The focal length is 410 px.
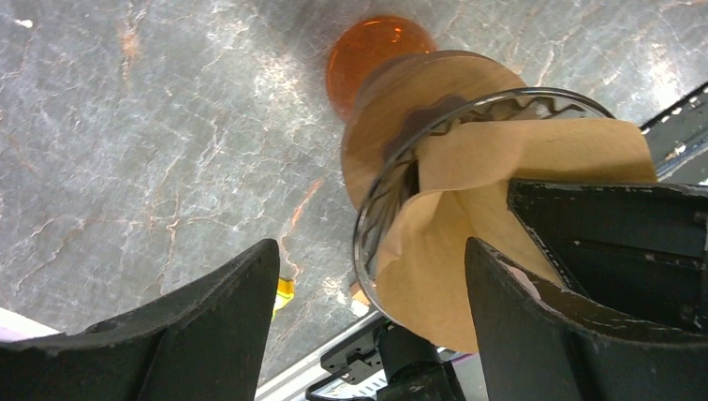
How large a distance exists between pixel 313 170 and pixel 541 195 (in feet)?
0.709

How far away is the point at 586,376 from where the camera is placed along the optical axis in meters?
0.062

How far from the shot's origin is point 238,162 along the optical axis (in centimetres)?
33.2

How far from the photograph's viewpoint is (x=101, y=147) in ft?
1.012

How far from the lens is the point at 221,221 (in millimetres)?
360

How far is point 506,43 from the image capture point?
0.310 m

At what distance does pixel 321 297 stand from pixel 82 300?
0.724 feet

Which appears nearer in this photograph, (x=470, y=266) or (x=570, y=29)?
(x=470, y=266)

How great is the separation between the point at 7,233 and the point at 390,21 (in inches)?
13.54

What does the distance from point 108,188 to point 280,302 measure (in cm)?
17.9

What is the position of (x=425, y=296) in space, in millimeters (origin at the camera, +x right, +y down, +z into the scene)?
(28, 38, 159)

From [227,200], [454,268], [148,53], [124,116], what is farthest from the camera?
[227,200]

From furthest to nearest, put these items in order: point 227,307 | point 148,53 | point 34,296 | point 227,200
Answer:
1. point 34,296
2. point 227,200
3. point 148,53
4. point 227,307

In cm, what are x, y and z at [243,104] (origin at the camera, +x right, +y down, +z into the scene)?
(-8.3, -7.2, 30.7)

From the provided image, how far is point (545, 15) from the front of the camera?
30.2cm

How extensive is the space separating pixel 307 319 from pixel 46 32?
1.087 feet

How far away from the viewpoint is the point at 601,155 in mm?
136

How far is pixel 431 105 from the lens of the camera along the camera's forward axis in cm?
17.6

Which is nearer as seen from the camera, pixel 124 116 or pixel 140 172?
pixel 124 116

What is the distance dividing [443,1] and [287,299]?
296mm

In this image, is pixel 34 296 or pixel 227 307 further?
pixel 34 296

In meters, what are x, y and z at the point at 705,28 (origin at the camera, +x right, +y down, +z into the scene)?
(0.303, -0.148, 0.327)

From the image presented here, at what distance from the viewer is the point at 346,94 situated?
0.310 metres
